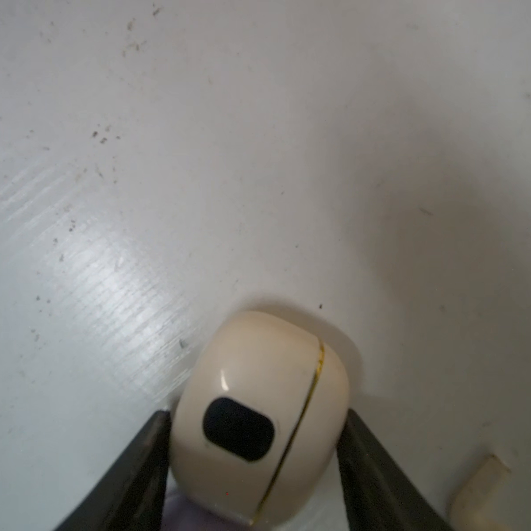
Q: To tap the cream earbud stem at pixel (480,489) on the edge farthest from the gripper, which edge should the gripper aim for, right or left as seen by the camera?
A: right
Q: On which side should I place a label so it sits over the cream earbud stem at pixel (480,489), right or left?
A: right
